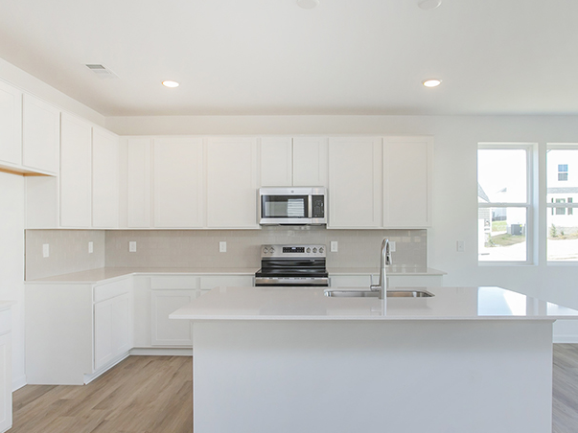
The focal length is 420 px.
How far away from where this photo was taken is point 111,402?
10.5 feet

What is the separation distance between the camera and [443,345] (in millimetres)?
2346

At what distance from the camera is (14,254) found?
3.45 m

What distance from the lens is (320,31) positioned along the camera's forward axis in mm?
2595

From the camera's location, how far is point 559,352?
13.9 feet

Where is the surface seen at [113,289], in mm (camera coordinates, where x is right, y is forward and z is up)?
(-1593, 3925, -667)

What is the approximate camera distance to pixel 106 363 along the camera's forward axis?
12.6 ft

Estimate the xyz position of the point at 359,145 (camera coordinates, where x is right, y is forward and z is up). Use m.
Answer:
(0.75, 4.38, 0.75)

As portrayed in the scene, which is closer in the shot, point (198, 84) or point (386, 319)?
point (386, 319)

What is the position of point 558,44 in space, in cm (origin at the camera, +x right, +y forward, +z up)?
(180, 271, 115)

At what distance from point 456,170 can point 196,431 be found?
3714 millimetres

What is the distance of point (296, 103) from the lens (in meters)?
4.24

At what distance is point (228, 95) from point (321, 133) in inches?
46.9

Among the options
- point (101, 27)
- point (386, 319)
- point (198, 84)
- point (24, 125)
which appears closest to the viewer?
point (386, 319)

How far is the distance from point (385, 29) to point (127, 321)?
3.49 metres

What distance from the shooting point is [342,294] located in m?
2.84

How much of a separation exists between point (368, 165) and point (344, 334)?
7.84ft

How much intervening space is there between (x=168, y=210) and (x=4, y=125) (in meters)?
1.80

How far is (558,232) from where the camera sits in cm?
474

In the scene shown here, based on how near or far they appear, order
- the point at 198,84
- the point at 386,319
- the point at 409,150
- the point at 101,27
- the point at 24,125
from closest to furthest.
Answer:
the point at 386,319 < the point at 101,27 < the point at 24,125 < the point at 198,84 < the point at 409,150

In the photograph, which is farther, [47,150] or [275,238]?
[275,238]

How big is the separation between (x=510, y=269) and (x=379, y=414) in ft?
9.99

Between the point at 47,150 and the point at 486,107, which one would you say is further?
the point at 486,107
